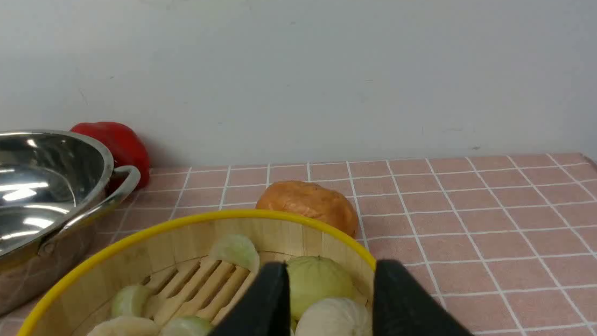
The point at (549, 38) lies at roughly 53 cm from the camera.
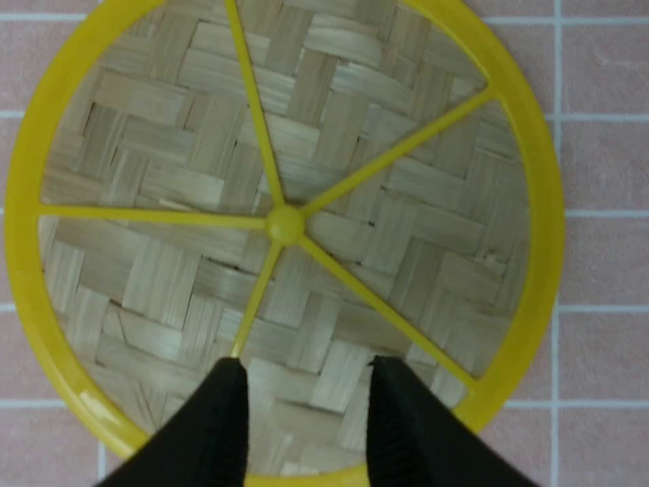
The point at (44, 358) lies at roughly 22 cm from the camera.
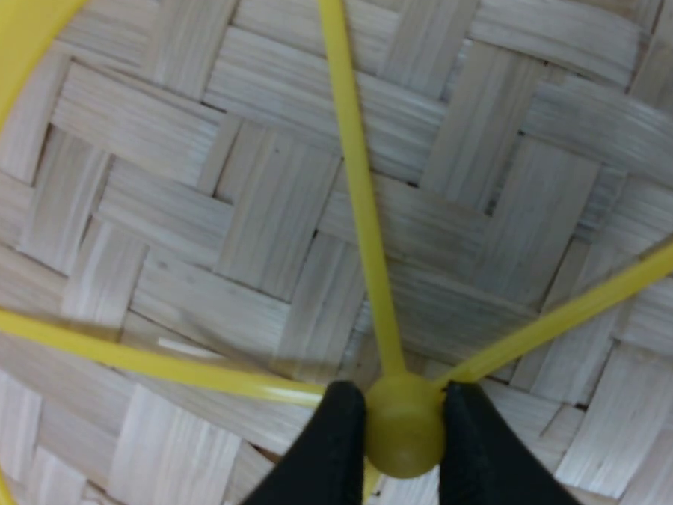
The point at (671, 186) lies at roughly 11 cm from the camera.
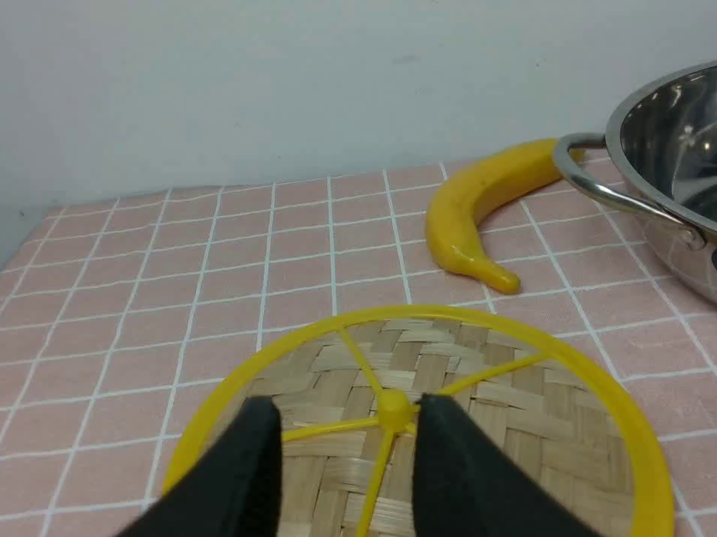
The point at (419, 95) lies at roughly 55 cm from the camera.
